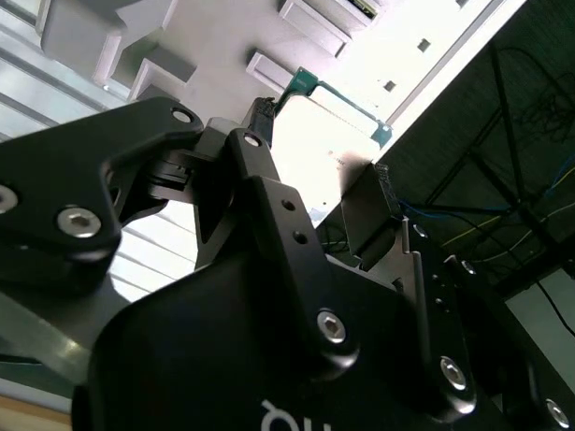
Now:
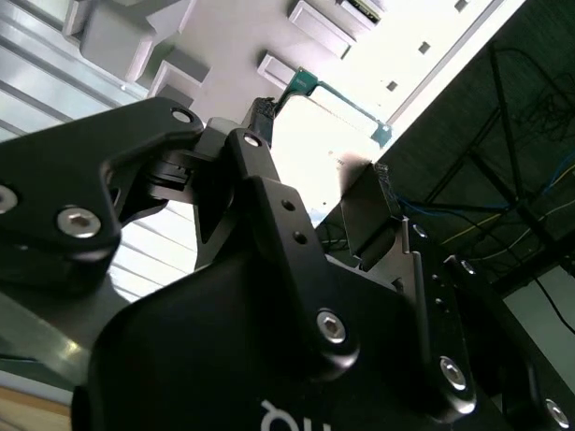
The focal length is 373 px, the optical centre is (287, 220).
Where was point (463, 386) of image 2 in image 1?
on the gripper
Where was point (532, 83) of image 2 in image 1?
[534, 83]
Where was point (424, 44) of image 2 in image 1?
[424, 41]
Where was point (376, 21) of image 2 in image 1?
[372, 16]
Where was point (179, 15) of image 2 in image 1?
[162, 10]
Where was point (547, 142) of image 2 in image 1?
[549, 143]
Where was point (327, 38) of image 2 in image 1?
[321, 35]
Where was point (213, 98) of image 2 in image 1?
[201, 99]
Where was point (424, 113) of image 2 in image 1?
[424, 113]
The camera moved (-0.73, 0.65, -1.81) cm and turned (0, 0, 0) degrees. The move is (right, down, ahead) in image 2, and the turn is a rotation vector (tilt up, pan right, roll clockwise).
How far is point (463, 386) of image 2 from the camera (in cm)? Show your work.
Same point in image 1: it moves with the camera, so can't triangulate
Depth ≈ 7.3 cm
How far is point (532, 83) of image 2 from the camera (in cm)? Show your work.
Same point in image 1: (534, 83)
Lens distortion: small
Without the rotation = (534, 83) rotated by (0, 0, 0) degrees = (534, 83)
Shift in x = 534 − 532 = 2 px, too small to triangulate
Depth ≈ 115.6 cm
